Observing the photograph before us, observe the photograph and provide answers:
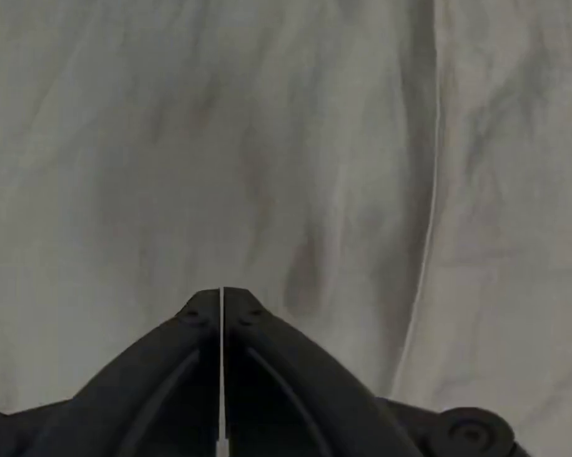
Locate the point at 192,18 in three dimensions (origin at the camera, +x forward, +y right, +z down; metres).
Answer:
(0.171, -0.051, -0.118)

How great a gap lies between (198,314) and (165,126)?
0.109 meters

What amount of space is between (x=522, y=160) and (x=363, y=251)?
0.085 metres

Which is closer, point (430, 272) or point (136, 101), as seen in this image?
point (430, 272)

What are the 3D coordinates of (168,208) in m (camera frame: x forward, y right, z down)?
(0.158, -0.054, -0.008)

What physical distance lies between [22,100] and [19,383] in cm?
18.5

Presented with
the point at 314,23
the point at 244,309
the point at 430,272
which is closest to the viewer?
the point at 244,309

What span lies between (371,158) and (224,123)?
70mm

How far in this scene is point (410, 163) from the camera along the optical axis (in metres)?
0.146

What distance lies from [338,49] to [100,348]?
0.187 meters

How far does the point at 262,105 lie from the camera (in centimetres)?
15.9

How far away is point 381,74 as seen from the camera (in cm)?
15.3

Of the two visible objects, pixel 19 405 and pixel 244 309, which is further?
pixel 19 405

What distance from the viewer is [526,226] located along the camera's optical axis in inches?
5.38

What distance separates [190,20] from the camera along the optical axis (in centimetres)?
17.1

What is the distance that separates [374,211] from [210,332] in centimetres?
8.7

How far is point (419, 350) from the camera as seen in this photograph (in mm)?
137

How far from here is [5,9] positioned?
0.206 meters

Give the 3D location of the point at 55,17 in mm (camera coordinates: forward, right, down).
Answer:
(190, -169, -152)

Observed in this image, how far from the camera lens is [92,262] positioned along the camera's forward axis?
160mm

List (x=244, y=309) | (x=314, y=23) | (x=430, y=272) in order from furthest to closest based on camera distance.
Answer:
(x=314, y=23), (x=430, y=272), (x=244, y=309)

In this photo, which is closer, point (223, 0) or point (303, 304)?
point (303, 304)

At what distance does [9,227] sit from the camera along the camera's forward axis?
0.558 ft
